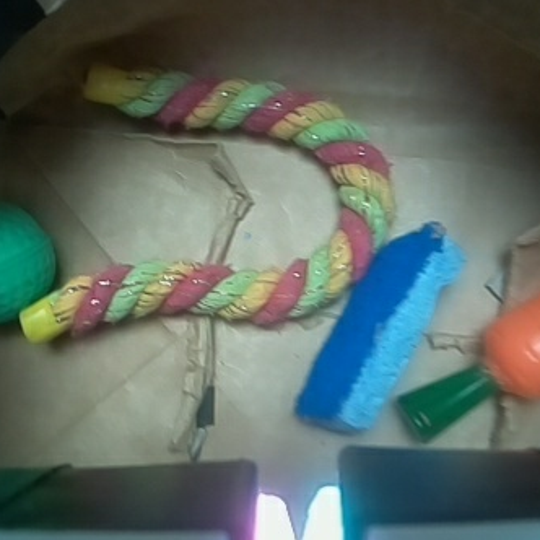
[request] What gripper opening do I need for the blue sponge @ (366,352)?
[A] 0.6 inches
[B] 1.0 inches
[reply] [B] 1.0 inches
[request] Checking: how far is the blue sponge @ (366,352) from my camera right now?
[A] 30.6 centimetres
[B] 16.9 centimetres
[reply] [B] 16.9 centimetres
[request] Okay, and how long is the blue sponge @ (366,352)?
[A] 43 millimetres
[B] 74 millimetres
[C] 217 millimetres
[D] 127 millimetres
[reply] [B] 74 millimetres
